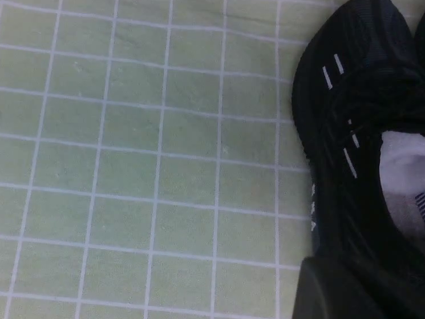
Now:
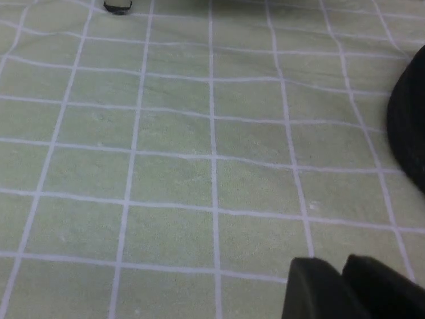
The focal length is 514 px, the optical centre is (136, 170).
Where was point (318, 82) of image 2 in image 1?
[254, 30]
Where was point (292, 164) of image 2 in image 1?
[218, 113]
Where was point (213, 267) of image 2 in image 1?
[153, 198]
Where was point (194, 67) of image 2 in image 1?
[157, 13]
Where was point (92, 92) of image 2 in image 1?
[74, 41]
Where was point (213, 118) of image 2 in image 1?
[166, 68]
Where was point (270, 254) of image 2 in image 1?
[190, 187]
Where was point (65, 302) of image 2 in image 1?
[60, 220]
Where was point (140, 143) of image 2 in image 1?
[110, 94]
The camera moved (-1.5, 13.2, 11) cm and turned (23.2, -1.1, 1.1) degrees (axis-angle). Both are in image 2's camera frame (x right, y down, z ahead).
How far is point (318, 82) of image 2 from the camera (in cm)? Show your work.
Match in image 1: (254, 30)
Lens distortion: small
With the camera's turn undone = (254, 30) rotated by (-23.2, 1.1, -1.1) degrees = (261, 239)
Disparity in y = 239 − 82 = 157 px
Pixels from centre = 239 − 170 = 69 px
Depth = (focal length × move down − pixels from centre × move ahead) / disparity = (514 × 13.2 − 69 × 11) / 157 = (6784.8 − 759) / 157 = 6025.8 / 157 = 38.4 cm
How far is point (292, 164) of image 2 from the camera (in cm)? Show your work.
Match in image 1: (218, 113)
Lens distortion: small
With the camera's turn undone = (218, 113) rotated by (-23.2, 1.1, -1.1) degrees = (233, 324)
Disparity in y = 324 − 164 = 160 px
Pixels from centre = 324 − 170 = 154 px
Depth = (focal length × move down − pixels from centre × move ahead) / disparity = (514 × 13.2 − 154 × 11) / 160 = (6784.8 − 1694) / 160 = 5090.8 / 160 = 31.8 cm
